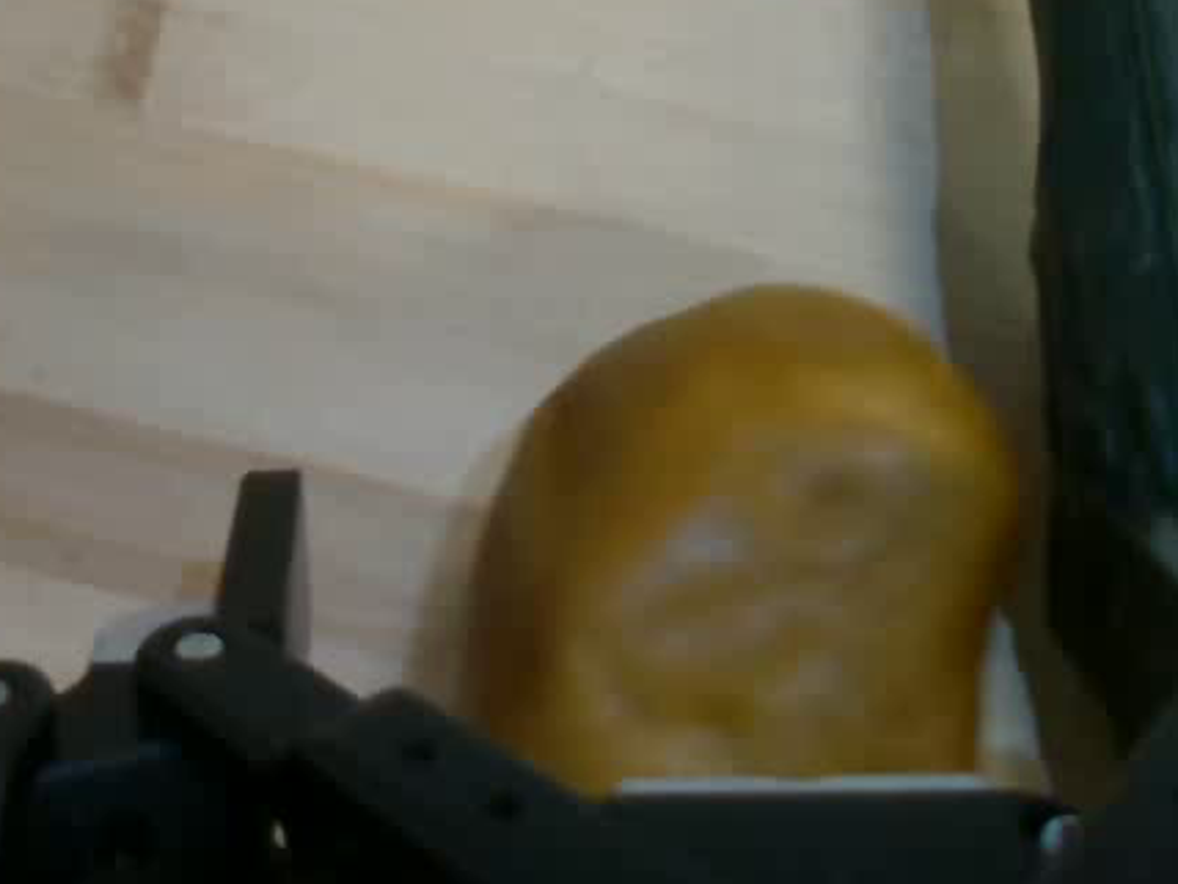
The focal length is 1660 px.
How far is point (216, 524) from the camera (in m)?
0.238
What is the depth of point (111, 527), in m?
0.238
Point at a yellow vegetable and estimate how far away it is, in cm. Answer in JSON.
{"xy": [752, 532], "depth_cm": 18.4}
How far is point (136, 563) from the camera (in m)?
0.236
